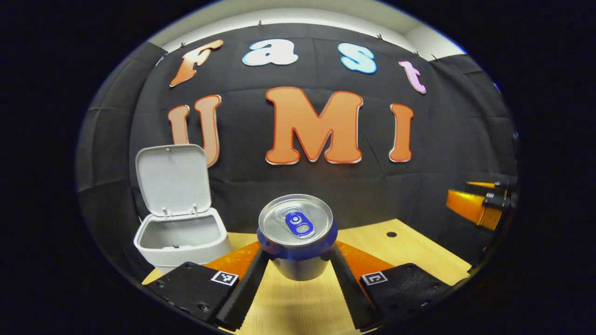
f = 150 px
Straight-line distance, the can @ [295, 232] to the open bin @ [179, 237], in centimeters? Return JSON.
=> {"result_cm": 46.6}
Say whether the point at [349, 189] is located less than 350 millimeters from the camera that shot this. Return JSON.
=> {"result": false}
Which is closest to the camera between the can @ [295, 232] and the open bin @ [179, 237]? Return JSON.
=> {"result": "can"}
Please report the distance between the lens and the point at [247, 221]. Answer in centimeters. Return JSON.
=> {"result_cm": 59.2}
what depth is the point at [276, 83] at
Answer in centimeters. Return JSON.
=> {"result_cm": 49.5}
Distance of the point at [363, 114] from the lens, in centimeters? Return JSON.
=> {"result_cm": 51.6}
